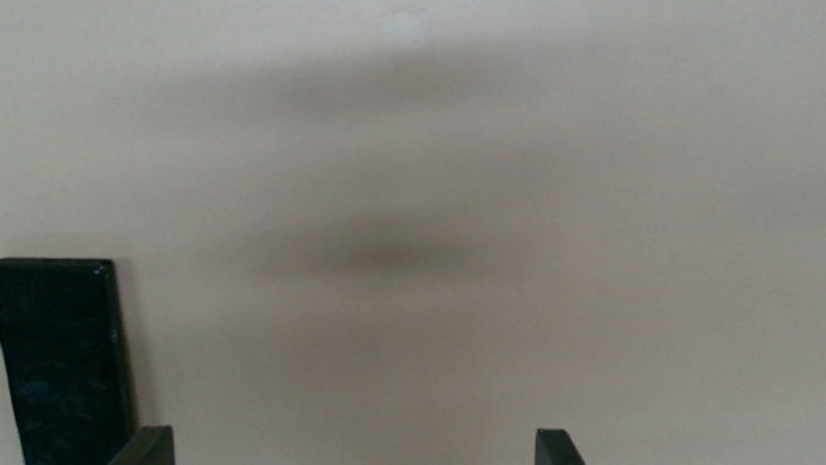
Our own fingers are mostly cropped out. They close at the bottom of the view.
[request] how far the long black slab phone near x=59, y=368 from gripper fingers
[reply] 11.4 in.
